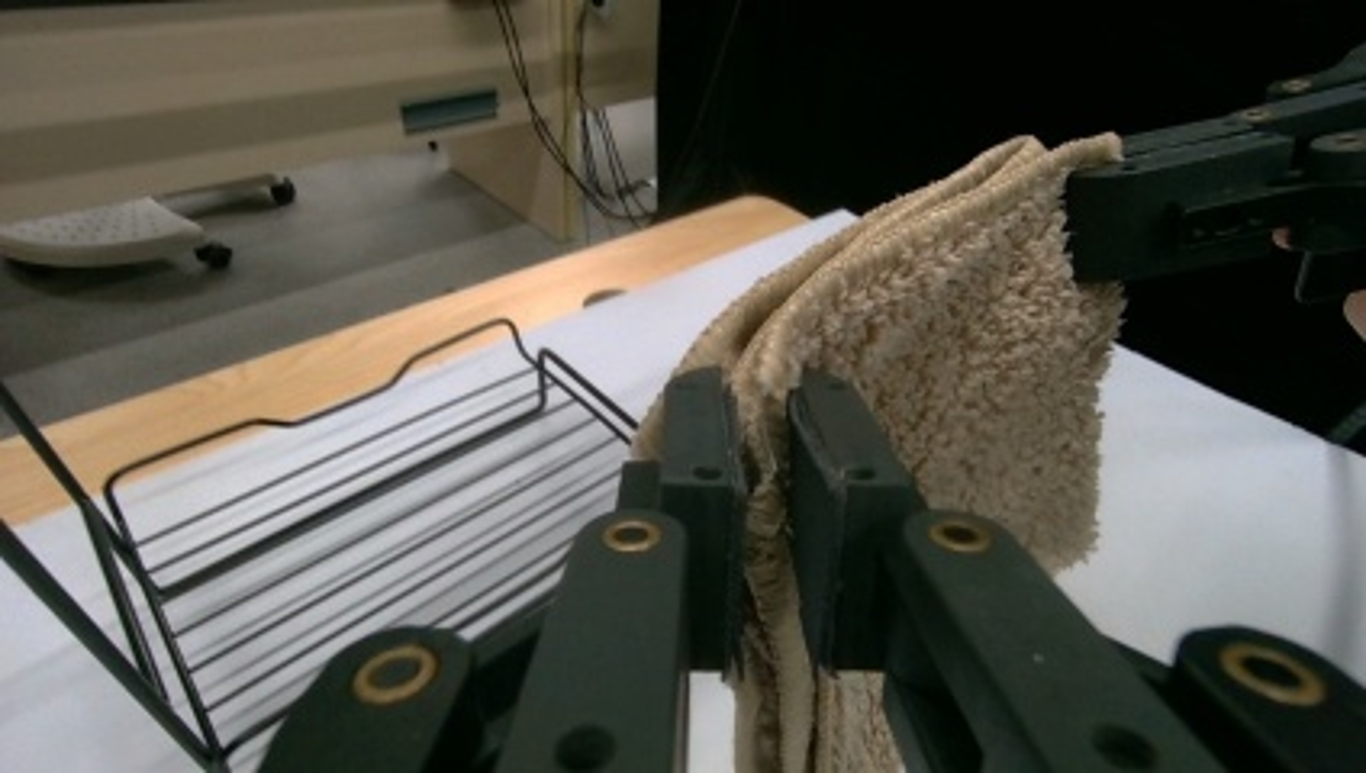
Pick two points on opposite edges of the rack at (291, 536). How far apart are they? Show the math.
Actual size ≈ 24.2 cm
Opposite edges: (110, 587), (574, 370)
Size in the image = √((574 − 110)² + (587 − 370)²) = 512 px
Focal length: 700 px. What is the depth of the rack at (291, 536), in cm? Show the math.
Depth = focal length × actual size ÷ size in the image = 700 × 24.2 ÷ 512 = 33.1 cm
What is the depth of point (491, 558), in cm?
32.5
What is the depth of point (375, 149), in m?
1.374
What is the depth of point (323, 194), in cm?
187.7
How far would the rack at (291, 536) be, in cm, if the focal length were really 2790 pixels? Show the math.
Depth = focal length × actual size ÷ size in the image = 2790 × 24.2 ÷ 512 = 131.9 cm
